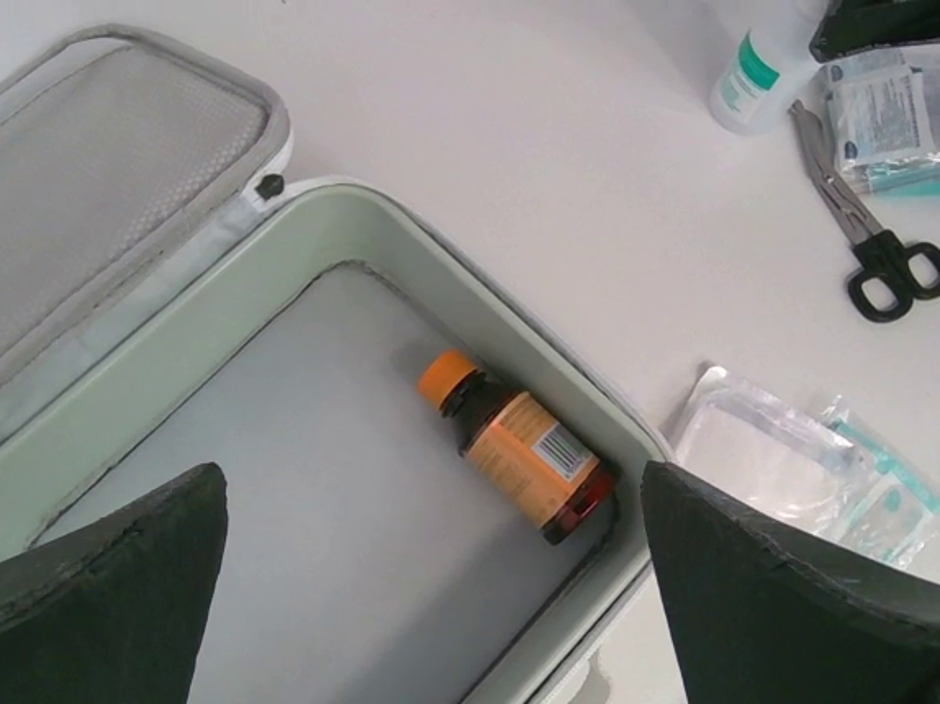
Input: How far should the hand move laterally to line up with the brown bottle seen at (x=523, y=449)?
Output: Right 0.038 m.
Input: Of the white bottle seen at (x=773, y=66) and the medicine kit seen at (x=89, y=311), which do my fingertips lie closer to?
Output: The medicine kit.
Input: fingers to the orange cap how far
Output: Approx. 0.188 m.
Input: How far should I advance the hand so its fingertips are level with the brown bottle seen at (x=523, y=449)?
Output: Approx. 0.101 m.
